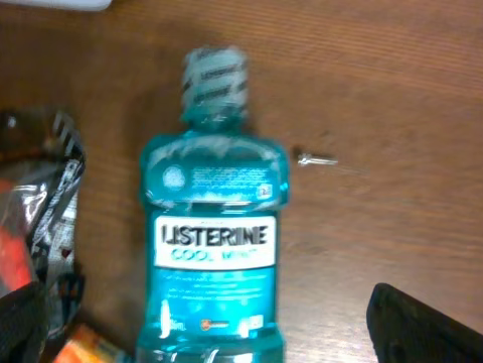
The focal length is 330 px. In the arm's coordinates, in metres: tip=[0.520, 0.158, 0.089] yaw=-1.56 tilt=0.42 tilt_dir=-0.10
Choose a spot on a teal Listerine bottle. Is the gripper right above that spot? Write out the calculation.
Teal Listerine bottle: at (214, 186)
Going straight down, the gripper lands at: (200, 253)
Offset right in the picture ≈ 0.006 m
Offset up in the picture ≈ 0.032 m
Picture right, in the arm's axes = (cos(yaw), sin(yaw)) = (cos(-1.56), sin(-1.56)) = (0.011, -1.000)
Picture up, in the arm's axes = (-sin(yaw), cos(yaw)) = (1.000, 0.011)
Move = offset right × picture right + offset up × picture up = 0.006 × (0.011, -1.000) + 0.032 × (1.000, 0.011) = (0.032, -0.006) m
Goal = tip + move = (0.520, 0.158) + (0.032, -0.006) = (0.552, 0.152) m
Length of the move = √(0.032² + (-0.006)²) = 0.033 m
Lined up (within 0.02 m)? 0.033 ≥ 0.02, so no
